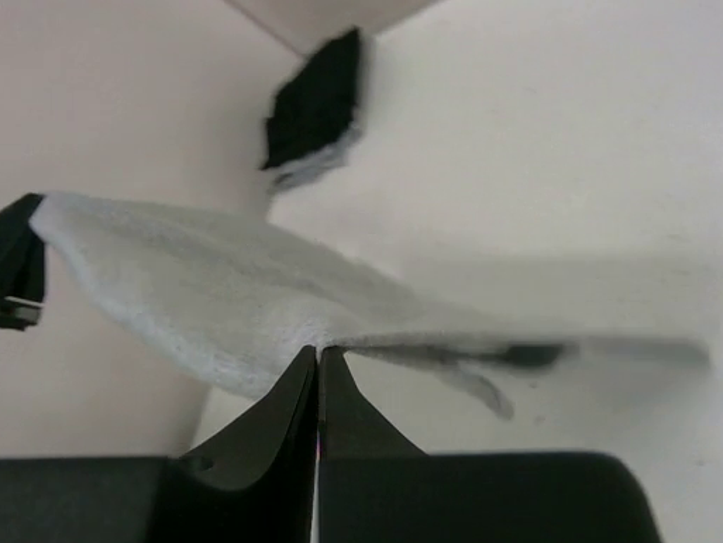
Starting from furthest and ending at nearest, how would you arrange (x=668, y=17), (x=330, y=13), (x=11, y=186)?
(x=330, y=13) > (x=11, y=186) > (x=668, y=17)

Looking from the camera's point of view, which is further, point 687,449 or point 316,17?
point 316,17

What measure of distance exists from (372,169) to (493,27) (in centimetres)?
21.4

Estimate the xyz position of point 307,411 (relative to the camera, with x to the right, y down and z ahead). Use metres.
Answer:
(-0.010, 0.026, 0.103)

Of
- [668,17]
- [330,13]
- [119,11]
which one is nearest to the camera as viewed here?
[668,17]

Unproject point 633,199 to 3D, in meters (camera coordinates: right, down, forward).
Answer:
(0.207, -0.055, 0.430)

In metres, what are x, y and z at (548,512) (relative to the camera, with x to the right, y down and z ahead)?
(0.011, 0.014, 0.032)

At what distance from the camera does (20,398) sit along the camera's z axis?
0.708m

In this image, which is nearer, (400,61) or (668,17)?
(668,17)

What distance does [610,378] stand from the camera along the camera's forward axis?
0.392m

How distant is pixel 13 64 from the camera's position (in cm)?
71.8

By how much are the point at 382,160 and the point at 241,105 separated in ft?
1.189

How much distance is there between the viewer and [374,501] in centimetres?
3.2

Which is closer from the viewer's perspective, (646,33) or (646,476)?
(646,476)

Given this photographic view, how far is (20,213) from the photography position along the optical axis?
0.393m

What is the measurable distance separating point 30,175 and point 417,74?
0.532 m

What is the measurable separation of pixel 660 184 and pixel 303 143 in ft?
1.672

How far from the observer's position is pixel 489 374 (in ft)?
1.532

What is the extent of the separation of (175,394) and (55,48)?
52.7cm

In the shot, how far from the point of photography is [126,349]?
80.3 centimetres

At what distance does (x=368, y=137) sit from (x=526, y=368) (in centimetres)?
42.0

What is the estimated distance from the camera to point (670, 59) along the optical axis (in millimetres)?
450

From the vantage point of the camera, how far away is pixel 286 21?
3.087ft
